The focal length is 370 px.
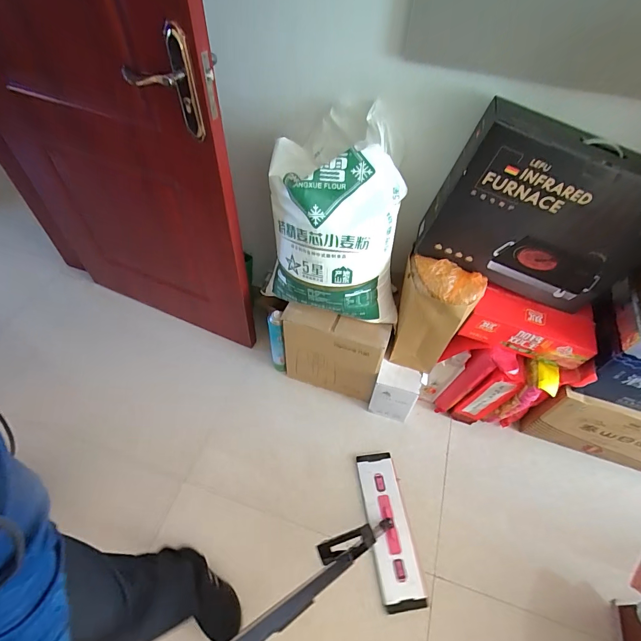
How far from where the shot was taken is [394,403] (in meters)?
1.271

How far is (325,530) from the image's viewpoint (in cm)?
109.6

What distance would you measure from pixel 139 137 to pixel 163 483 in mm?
1018

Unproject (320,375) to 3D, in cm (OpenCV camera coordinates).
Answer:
(-0.1, 20.1, 136.0)

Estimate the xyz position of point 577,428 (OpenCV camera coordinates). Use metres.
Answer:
(0.830, 0.349, 1.200)

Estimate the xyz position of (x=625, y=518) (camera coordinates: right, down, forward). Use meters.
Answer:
(1.044, 0.677, 1.271)

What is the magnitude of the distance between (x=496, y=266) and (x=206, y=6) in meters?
0.972

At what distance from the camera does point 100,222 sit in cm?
131.3

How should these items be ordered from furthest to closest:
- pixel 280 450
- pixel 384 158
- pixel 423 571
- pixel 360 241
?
1. pixel 280 450
2. pixel 423 571
3. pixel 360 241
4. pixel 384 158

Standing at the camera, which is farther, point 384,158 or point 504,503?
point 504,503

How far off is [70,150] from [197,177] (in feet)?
1.601

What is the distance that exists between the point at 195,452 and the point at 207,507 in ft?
0.686

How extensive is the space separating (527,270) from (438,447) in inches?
26.44

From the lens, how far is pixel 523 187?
2.703 ft

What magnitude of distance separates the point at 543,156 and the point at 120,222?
125.5cm

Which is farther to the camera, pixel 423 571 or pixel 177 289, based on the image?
pixel 177 289

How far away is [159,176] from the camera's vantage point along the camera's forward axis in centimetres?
106.7

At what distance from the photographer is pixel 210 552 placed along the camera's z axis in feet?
3.472

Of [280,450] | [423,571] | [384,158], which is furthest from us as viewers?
[280,450]

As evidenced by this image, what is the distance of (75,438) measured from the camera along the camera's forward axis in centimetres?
128.7

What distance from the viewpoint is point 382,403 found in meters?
1.297

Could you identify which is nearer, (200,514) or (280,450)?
(200,514)

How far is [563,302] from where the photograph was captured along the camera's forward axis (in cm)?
102.9
